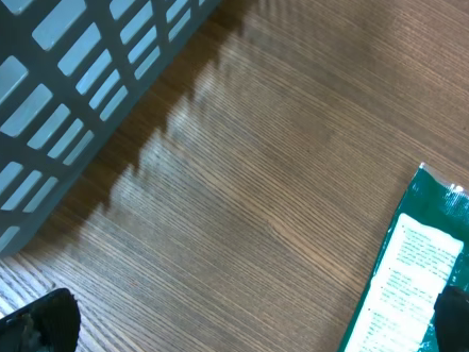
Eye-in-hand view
How far forward must the end effector still travel before its fingertips draw level with the dark green package at (457, 244) in centimeters? A rough figure will do. Number only.

15

Checking alignment with the dark green package at (457, 244): does the arm go left or right?

right

